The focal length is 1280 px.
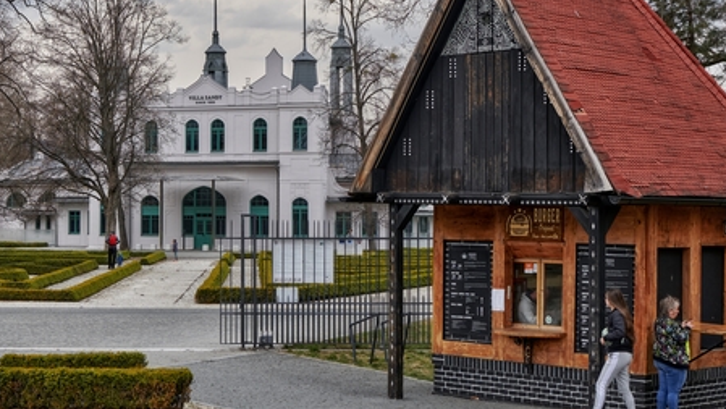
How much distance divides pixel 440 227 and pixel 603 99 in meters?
3.04

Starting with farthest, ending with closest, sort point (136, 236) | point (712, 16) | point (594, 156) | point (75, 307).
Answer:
1. point (136, 236)
2. point (75, 307)
3. point (712, 16)
4. point (594, 156)

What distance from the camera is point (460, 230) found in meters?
17.9

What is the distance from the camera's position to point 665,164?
16368 millimetres

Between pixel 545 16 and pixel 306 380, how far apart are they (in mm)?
6873

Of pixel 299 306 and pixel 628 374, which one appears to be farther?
pixel 299 306

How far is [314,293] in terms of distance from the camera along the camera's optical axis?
34.6 m

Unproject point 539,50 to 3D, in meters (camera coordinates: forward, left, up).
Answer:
(16.17, -2.19, 1.92)

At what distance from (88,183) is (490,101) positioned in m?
45.2

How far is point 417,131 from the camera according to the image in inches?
699

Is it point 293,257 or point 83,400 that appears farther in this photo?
point 293,257

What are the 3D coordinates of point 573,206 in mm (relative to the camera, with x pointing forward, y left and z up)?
(15801, -2522, -11)

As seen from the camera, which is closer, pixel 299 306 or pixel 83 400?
pixel 83 400

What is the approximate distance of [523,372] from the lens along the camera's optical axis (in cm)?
1738

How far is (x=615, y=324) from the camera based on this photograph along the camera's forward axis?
1568 cm

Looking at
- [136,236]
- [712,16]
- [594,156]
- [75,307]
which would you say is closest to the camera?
[594,156]

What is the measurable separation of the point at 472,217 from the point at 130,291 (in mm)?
27136

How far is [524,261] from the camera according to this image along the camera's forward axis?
17387mm

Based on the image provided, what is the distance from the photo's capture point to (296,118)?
7034 centimetres

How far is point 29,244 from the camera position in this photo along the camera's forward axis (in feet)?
243

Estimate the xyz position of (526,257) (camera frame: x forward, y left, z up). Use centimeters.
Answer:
(1735, -215, -70)

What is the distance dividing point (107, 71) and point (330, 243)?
3459 cm

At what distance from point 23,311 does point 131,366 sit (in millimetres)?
18938
